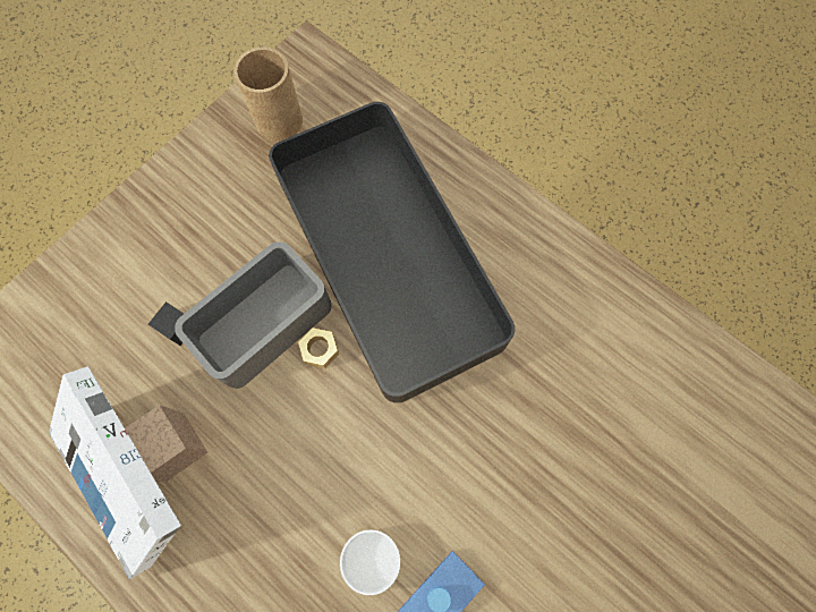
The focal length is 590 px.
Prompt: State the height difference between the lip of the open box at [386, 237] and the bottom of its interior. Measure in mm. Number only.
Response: 40

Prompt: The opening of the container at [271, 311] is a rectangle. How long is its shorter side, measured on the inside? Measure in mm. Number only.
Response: 59

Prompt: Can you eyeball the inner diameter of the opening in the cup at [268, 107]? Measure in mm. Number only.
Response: 46

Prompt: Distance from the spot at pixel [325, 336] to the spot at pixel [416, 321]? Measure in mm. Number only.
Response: 88

